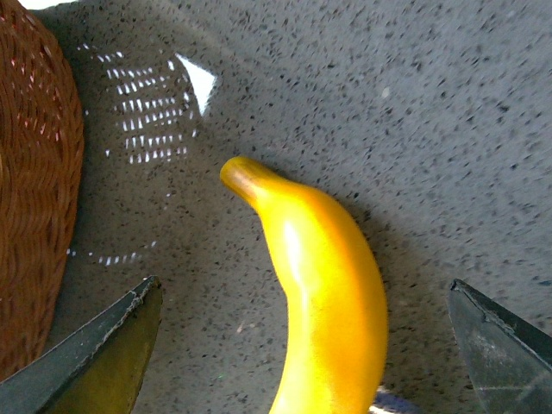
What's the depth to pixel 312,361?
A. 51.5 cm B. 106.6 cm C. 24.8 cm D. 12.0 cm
D.
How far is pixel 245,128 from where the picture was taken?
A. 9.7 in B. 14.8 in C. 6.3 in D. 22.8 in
C.
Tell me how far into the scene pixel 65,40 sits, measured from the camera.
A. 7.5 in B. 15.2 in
A.
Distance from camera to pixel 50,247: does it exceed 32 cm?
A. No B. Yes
A.
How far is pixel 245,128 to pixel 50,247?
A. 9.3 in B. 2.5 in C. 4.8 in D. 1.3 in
C.
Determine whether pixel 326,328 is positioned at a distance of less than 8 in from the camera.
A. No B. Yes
B.
